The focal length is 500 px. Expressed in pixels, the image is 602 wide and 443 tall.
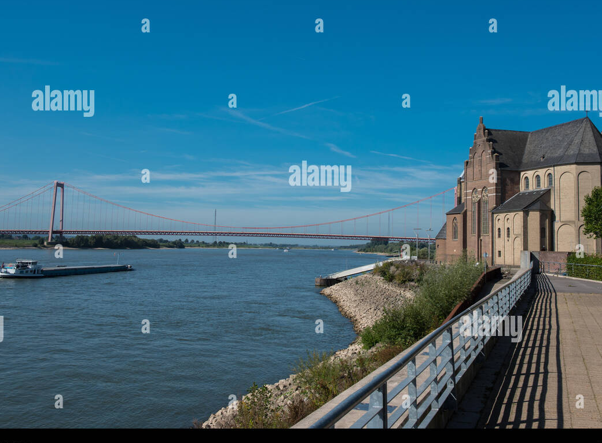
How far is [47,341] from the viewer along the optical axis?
24293mm

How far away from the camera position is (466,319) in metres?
7.50

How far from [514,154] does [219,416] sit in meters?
56.3

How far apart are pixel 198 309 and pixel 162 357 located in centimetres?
1366

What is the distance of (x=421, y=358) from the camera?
7971mm

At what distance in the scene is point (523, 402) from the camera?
644 cm

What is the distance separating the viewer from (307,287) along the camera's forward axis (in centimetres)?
5491

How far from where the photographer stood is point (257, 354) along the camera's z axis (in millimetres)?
20803

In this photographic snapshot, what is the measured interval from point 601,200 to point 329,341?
33.1m

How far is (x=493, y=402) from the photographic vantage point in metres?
6.46

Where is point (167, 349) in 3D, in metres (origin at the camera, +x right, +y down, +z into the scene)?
(-5.80, 5.57, 22.07)

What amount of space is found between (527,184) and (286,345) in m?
44.5

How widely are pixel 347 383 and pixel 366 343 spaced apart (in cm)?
621

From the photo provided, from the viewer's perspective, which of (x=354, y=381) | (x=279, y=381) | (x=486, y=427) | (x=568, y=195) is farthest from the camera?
(x=568, y=195)

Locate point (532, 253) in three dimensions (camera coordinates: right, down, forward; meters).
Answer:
(20.95, 2.85, 44.14)

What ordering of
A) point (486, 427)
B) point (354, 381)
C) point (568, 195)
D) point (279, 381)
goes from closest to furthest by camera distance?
point (486, 427) < point (354, 381) < point (279, 381) < point (568, 195)

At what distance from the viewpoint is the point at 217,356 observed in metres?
20.7

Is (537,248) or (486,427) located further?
(537,248)

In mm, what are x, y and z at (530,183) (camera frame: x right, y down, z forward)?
(26421, -4359, 55954)

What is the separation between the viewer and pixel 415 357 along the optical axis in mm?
4543

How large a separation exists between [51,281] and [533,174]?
181 feet

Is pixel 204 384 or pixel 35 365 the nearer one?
pixel 204 384

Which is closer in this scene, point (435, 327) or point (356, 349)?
point (435, 327)
